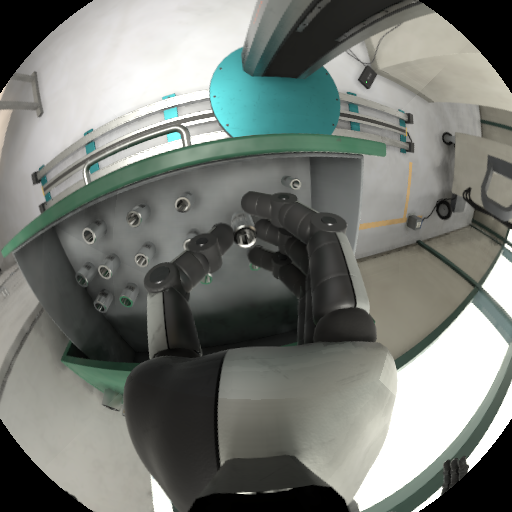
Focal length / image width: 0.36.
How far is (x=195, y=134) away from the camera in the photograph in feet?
2.02

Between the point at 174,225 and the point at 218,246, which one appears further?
the point at 174,225

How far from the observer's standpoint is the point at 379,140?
0.69 m

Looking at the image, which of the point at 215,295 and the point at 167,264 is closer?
the point at 167,264

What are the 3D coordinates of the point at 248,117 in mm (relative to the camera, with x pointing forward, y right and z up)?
(428, -22, 406)

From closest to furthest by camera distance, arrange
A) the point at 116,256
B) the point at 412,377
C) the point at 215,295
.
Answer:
the point at 116,256 < the point at 215,295 < the point at 412,377

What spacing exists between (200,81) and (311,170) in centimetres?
73.1

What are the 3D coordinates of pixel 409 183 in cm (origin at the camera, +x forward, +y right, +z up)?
(89.3, 108.0, 51.0)

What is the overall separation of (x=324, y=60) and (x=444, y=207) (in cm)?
165.8

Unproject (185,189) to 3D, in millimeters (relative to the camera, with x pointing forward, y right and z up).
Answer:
(219, -93, 88)

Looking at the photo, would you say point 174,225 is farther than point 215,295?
No

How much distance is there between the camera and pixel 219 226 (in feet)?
0.40

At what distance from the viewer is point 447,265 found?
2.832 feet

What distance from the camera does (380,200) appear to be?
92.4 centimetres

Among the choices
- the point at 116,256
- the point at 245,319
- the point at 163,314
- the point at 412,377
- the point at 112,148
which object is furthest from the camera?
the point at 412,377

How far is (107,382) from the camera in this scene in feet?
0.62

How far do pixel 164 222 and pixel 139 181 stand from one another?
0.432 ft

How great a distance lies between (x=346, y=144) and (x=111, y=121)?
2.987 ft

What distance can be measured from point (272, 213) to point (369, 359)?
0.09 metres

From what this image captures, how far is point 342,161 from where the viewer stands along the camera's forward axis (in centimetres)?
15.8

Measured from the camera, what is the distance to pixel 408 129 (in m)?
0.69

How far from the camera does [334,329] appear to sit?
4.1cm

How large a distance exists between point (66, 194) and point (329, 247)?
1140 mm
